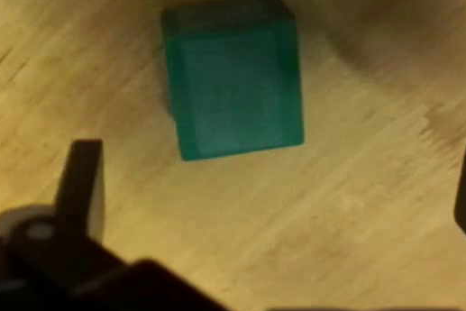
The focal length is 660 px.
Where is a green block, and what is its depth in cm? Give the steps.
Location: (237, 93)
Endpoints: (168, 84), (299, 67)
Apparent size = sqrt((299 - 168)^2 + (84 - 67)^2) = 132 px
Physical size: about 3.7 cm
Distance from the camera = focal length * physical size / apparent size = 660 * 3.7 / 132 = 18.5 cm
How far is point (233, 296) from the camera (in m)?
0.25
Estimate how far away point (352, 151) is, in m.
0.23
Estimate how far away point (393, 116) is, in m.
0.22
